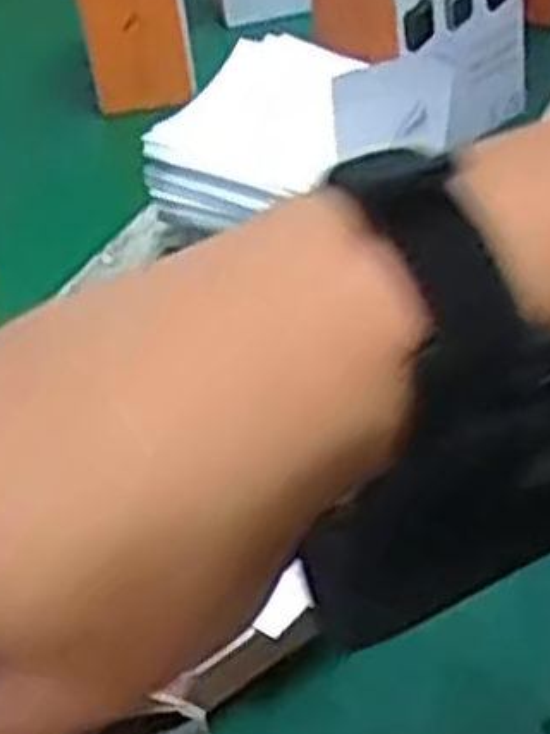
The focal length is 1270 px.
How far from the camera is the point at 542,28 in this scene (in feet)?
2.85

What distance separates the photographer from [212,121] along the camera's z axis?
0.67 metres

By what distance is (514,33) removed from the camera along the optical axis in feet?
2.42

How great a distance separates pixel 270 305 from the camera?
22.7cm

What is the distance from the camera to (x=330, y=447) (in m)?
0.23

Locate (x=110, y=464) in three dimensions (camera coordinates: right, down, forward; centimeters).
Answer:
(-3.0, 1.8, 23.5)

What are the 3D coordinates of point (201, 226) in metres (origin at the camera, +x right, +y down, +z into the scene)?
(-0.034, -0.067, 0.606)

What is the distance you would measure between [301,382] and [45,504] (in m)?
0.05

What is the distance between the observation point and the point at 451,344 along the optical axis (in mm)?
231

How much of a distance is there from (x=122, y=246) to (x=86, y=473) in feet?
1.55

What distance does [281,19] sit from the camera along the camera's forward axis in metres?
0.90

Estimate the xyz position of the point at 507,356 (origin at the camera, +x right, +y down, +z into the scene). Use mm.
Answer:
(43, -2, 232)

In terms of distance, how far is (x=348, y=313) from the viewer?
22.6 cm

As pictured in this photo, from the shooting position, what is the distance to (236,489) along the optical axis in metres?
0.23

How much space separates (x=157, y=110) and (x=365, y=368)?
24.46 inches
